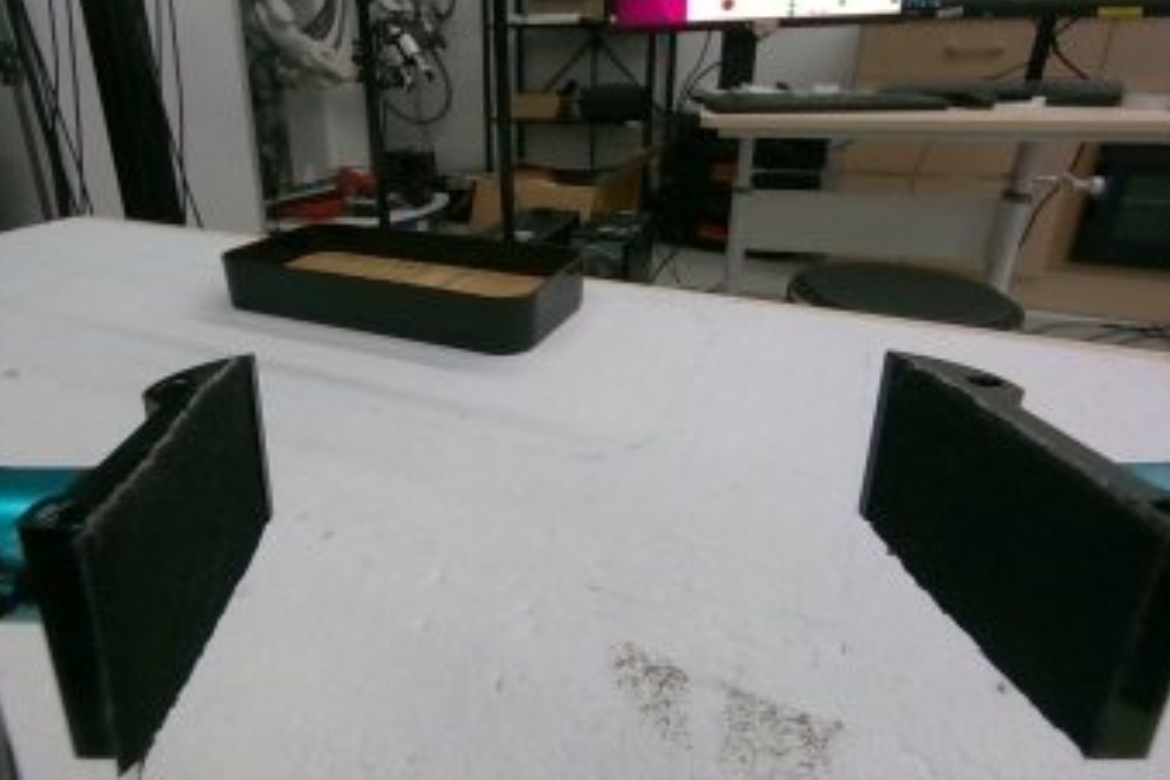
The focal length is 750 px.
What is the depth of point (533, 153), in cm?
331.4
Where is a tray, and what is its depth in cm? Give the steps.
Pixel: (395, 315)
Endpoints: (224, 272), (582, 301)
Apparent size = sqrt((582 - 224)^2 + (301 - 272)^2) = 359 px
Physical size ≈ 20.3 cm
Distance from the camera = focal length * physical size / apparent size = 750 * 20.3 / 359 = 42.4 cm
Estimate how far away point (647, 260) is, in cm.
205.3
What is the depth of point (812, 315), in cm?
40.6
